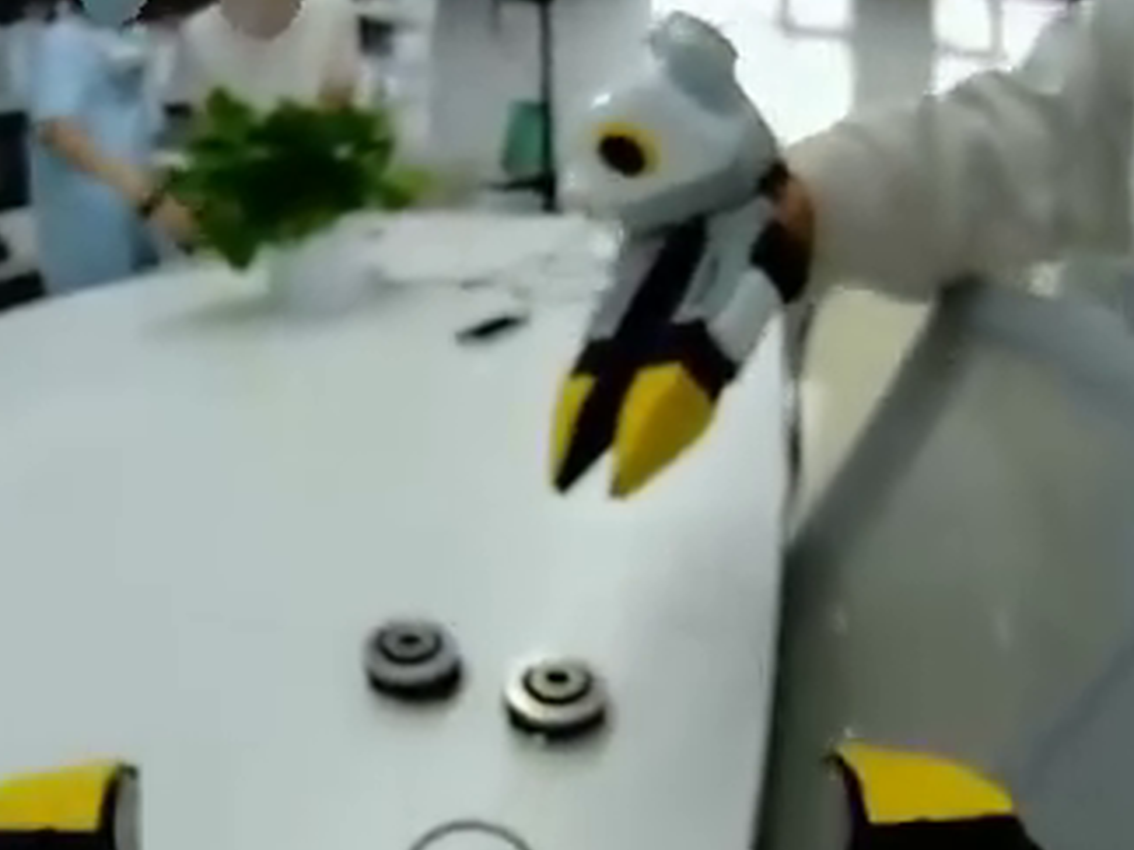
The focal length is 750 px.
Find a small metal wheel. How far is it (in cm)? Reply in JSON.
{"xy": [407, 655], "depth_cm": 30.0}
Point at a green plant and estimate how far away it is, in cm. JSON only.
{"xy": [267, 176], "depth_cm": 87.9}
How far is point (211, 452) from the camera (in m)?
0.548
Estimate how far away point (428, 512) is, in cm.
45.9
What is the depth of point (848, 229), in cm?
30.3
